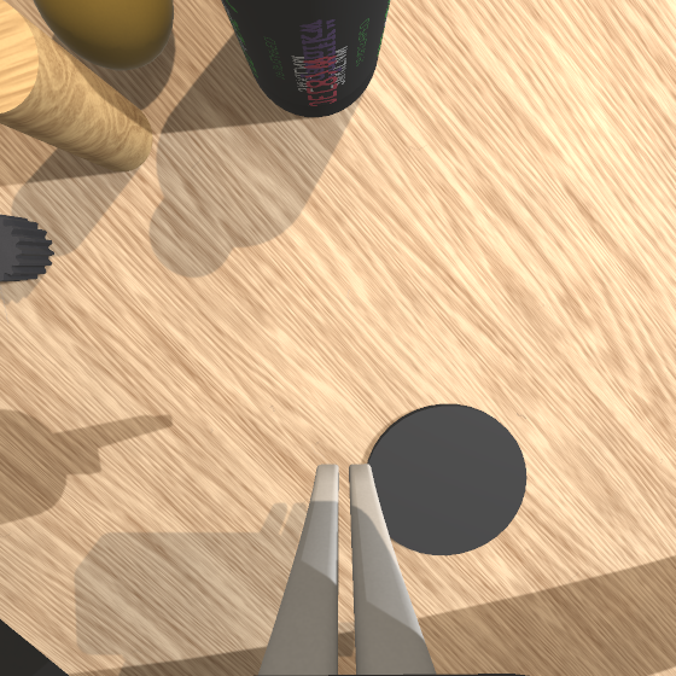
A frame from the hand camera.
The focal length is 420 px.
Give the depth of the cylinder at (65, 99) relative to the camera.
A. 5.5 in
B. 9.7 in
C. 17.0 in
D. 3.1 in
A
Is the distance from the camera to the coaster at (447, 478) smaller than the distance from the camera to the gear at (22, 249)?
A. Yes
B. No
B
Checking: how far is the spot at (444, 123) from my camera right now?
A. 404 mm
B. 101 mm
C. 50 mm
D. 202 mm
D
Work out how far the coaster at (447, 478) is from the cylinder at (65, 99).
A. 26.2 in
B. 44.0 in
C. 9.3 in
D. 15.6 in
C
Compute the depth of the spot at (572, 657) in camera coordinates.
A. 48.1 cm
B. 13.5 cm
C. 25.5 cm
C
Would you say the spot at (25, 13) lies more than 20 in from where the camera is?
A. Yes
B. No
B
